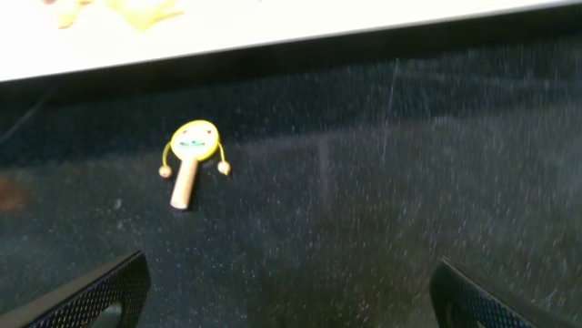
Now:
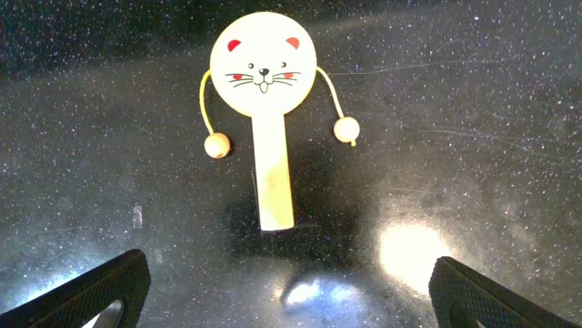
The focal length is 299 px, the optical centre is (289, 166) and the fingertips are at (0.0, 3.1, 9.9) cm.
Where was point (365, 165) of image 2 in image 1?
[232, 185]
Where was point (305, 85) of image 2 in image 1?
[209, 148]
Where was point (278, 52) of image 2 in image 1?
[202, 134]
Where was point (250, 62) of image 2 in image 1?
[189, 138]
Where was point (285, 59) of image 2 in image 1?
[203, 137]
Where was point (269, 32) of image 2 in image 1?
[200, 128]
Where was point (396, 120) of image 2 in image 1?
[250, 166]
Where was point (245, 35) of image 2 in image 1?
[191, 128]
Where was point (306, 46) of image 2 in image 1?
[213, 133]
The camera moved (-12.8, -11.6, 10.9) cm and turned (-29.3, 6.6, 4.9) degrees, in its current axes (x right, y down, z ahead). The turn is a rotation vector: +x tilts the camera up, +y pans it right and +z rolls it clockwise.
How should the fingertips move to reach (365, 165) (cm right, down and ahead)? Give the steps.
Same point in image 1: (232, 185)
Lens distortion: small
With the camera's turn undone = (232, 185) rotated by (29.3, -6.6, -4.9) degrees = (181, 28)
Parallax in x = 181 − 365 = -184 px
Pixels from centre = 181 − 289 = -108 px
Depth = (focal length × move right − pixels from centre × move ahead) / parallax = (299 × (-12.8) − (-108) × 10.9) / (-184) = (-3827.2 − (-1177.2)) / (-184) = -2650 / (-184) = 14.4 cm
Right of the camera = (x − centre x) × depth / focal length = (365 − 289) × 14.4 / 299 = 3.7 cm
Down from the camera = (y − centre y) × depth / focal length = (165 − 166) × 14.4 / 299 = 0.0 cm
Offset = (right, down, depth) − fingertips = (3.7, 0.0, 14.4) − (0.0, 3.1, 9.9) = (3.7, -3.1, 4.5) cm
Between the fingers? no
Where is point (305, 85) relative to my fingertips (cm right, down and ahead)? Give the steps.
Same point in image 1: (209, 148)
Lens distortion: small
With the camera's turn undone = (209, 148) rotated by (29.3, -6.6, -4.9) degrees = (142, -20)
Parallax in x = 142 − 305 = -163 px
Pixels from centre = 142 − 289 = -147 px
Depth = (focal length × move right − pixels from centre × move ahead) / parallax = (299 × (-12.8) − (-147) × 10.9) / (-163) = (-3827.2 − (-1602.3)) / (-163) = -2224.9 / (-163) = 13.6 cm
Right of the camera = (x − centre x) × depth / focal length = (305 − 289) × 13.6 / 299 = 0.7 cm
Down from the camera = (y − centre y) × depth / focal length = (85 − 166) × 13.6 / 299 = -3.7 cm
Offset = (right, down, depth) − fingertips = (0.7, -3.7, 13.6) − (0.0, 3.1, 9.9) = (0.7, -6.8, 3.7) cm
Between the fingers? no
